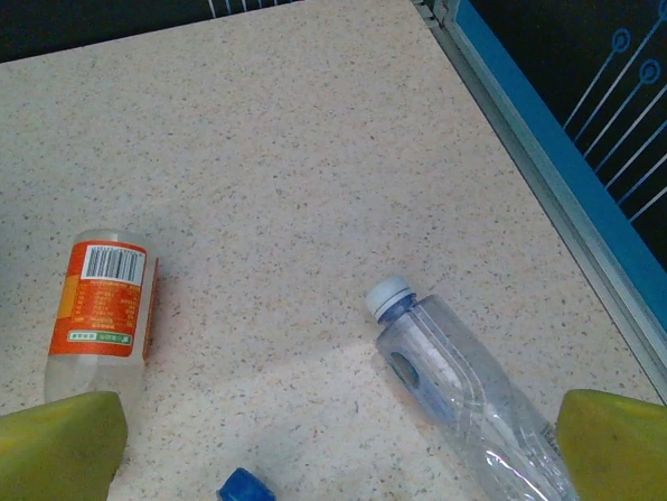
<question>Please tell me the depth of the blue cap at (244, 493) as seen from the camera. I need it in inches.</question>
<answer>9.4 inches.</answer>
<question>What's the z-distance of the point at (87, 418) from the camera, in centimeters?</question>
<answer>It's 8.1 centimeters away.</answer>
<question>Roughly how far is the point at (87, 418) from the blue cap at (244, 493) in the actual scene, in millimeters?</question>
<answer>Roughly 187 millimeters.</answer>
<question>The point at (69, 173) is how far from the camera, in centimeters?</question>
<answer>Roughly 40.0 centimeters.</answer>
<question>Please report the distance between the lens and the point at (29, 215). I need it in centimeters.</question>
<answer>Close to 37.9 centimeters.</answer>
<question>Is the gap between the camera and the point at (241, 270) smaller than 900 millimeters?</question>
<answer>yes</answer>
